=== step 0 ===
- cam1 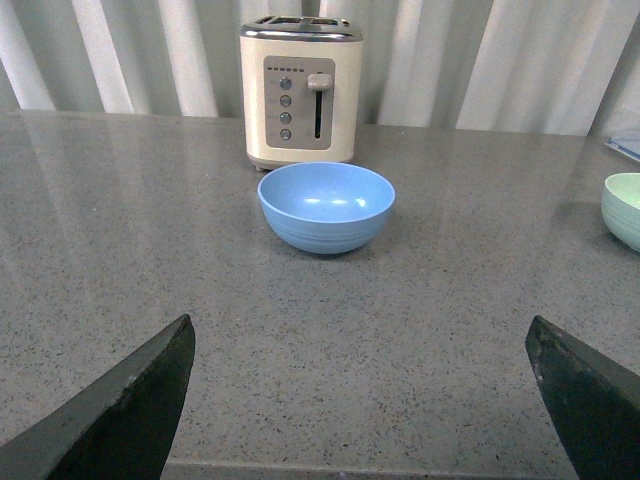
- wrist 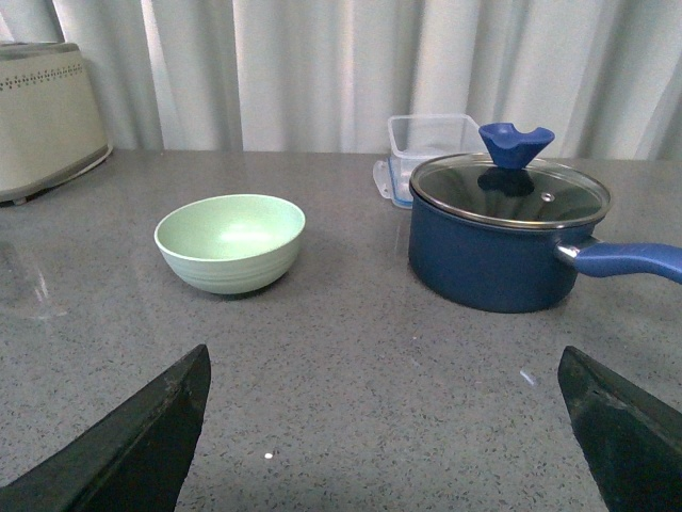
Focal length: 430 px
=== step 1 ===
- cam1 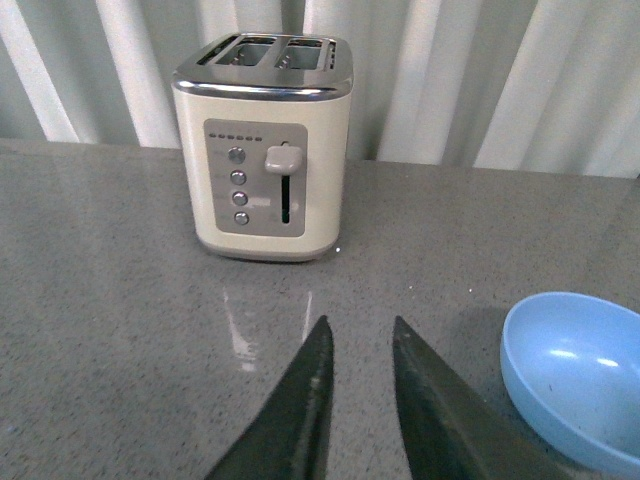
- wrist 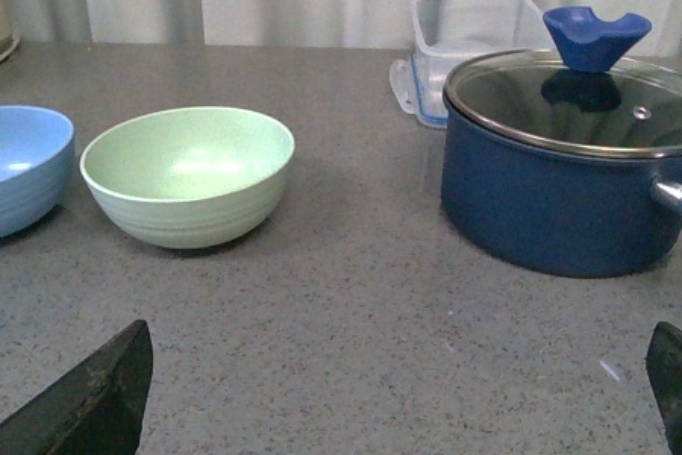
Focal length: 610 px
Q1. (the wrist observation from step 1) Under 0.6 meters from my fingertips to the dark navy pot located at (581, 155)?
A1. Yes.

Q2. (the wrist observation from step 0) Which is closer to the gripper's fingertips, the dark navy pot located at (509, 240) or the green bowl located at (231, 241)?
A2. The dark navy pot.

